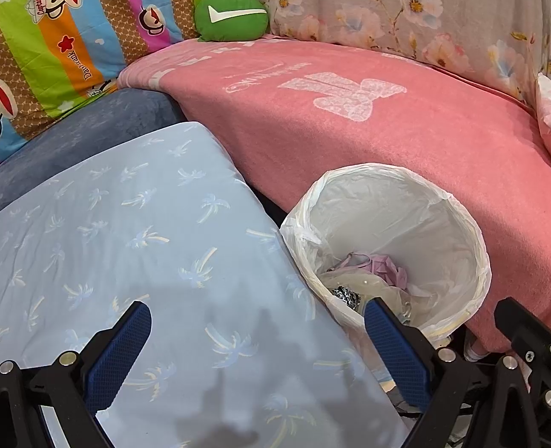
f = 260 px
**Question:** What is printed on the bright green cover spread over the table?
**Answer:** The table's cover is not bright green but pale blue-grey, with a print of light palm-like shapes.

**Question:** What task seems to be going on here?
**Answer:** The gripper may be throwing something away or handling the trash, though it isn't holding anything visible.

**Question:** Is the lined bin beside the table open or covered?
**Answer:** The bin is open at the top.

**Question:** The plastic bag at pixel (401,186): more than 20 cm from the lens or not? (Y/N)
**Answer:** Y.

